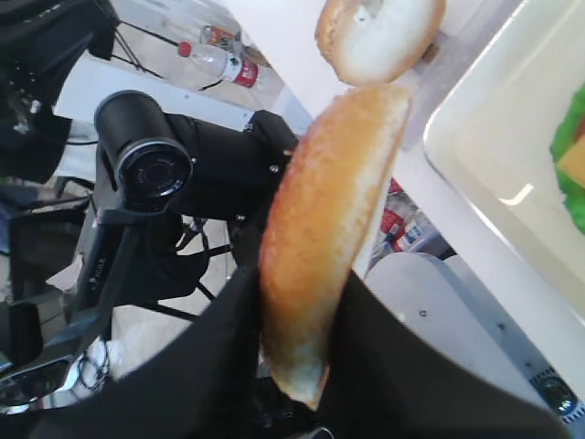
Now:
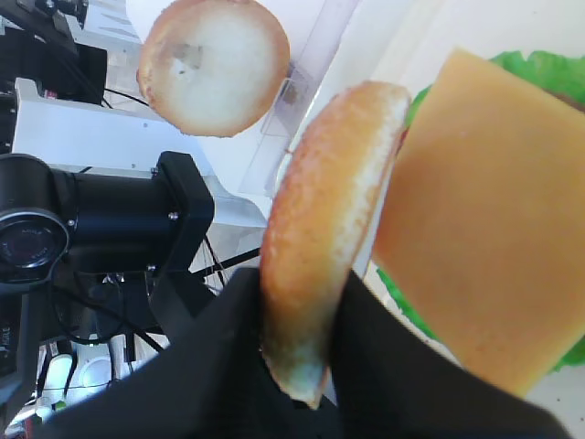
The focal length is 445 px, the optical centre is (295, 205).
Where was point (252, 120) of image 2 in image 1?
[393, 77]
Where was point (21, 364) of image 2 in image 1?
[103, 299]
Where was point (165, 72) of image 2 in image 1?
[350, 17]
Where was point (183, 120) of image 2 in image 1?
[345, 66]
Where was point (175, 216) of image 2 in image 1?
[276, 169]
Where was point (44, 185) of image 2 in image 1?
[169, 122]
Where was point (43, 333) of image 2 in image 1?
[128, 270]
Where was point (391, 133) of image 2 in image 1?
moved
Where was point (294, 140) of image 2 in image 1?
[449, 93]
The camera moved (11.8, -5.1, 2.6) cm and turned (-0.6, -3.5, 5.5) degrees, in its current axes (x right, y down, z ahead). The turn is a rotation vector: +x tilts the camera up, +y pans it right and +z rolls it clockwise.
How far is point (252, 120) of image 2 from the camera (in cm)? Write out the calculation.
Same point in image 1: (393, 77)
Lens distortion: small
With the camera's turn undone = (393, 77) rotated by (0.6, 3.5, -5.5) degrees = (409, 60)
Shift in x = 409 - 252 = 157 px
Pixels from centre = 409 - 295 = 114 px
Depth = (focal length × move right - pixels from centre × move ahead) / shift = (445 × 11.8 - 114 × 2.6) / 157 = (5251 - 296.4) / 157 = 4954.6 / 157 = 31.6 cm
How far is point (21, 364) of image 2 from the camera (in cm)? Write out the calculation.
Same point in image 1: (103, 299)
Lens distortion: small
With the camera's turn undone = (103, 299) rotated by (0.6, 3.5, -5.5) degrees = (144, 308)
Shift in x = 144 - 21 = 123 px
Pixels from centre = 144 - 295 = -151 px
Depth = (focal length × move right - pixels from centre × move ahead) / shift = (445 × 11.8 - (-151) × 2.6) / 123 = (5251 - (-392.6)) / 123 = 5643.6 / 123 = 45.9 cm
